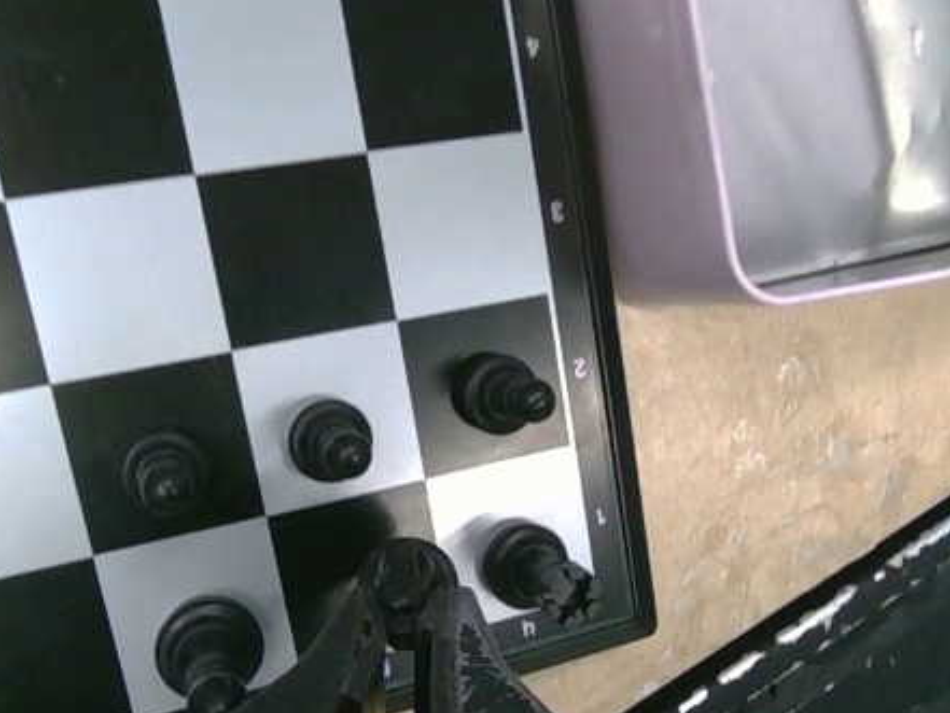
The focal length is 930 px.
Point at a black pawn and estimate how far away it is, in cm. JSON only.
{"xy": [330, 431], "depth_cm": 16.8}
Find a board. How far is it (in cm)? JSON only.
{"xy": [26, 194], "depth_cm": 15.6}
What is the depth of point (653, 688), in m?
0.23
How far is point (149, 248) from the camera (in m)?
0.16
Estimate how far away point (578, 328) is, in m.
0.19
